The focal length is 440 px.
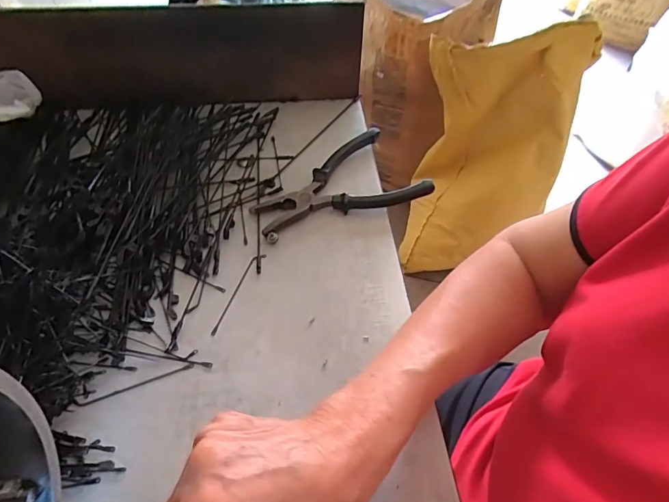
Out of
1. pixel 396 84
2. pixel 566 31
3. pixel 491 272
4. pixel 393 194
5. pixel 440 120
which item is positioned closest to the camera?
pixel 491 272

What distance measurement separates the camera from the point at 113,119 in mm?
501

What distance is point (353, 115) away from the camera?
521 mm

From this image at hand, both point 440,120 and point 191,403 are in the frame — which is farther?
point 440,120

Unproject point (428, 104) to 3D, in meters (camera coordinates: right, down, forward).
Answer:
(0.250, -0.392, 1.169)

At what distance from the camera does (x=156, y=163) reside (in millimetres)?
424

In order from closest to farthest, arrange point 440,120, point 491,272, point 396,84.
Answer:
point 491,272, point 396,84, point 440,120

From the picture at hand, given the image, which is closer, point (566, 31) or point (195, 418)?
point (195, 418)

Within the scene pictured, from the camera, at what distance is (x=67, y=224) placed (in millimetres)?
390

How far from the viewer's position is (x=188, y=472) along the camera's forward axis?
0.647ft

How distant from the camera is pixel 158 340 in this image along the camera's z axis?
34.5 cm

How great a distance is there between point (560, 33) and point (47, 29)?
33.63 inches

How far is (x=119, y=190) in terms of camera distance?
1.327 feet

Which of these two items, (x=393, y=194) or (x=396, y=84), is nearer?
(x=393, y=194)

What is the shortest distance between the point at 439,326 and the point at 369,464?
10.1 cm

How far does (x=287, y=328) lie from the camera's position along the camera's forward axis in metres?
0.361

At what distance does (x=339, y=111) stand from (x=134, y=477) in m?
0.428

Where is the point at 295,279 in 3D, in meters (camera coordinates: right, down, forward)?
(-0.034, 0.025, 0.388)

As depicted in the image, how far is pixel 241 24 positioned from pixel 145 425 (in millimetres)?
395

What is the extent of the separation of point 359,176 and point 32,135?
0.350m

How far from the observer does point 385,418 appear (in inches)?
9.17

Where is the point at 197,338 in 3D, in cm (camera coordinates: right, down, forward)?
(-10.8, 6.9, 34.7)

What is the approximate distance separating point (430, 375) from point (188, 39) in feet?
1.384
